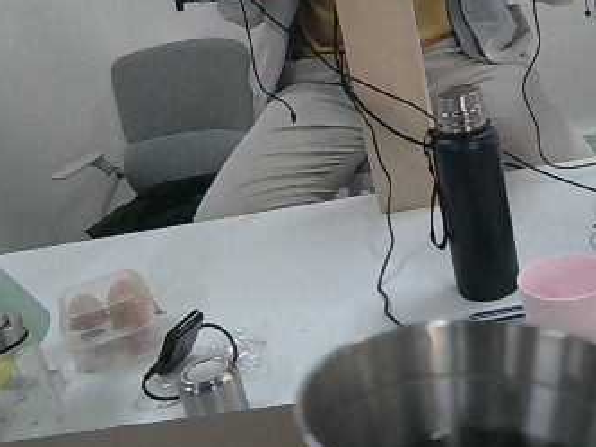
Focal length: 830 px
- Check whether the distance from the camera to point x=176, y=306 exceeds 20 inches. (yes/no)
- Yes
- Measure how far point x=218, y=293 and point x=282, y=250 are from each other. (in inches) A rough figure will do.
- Approx. 5 inches
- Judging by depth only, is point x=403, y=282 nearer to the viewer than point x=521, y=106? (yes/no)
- Yes
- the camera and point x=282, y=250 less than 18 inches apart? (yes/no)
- No
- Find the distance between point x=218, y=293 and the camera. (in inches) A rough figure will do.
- Approx. 42 inches
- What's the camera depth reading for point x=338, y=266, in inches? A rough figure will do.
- Approx. 41 inches
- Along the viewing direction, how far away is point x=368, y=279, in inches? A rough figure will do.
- Approx. 39 inches
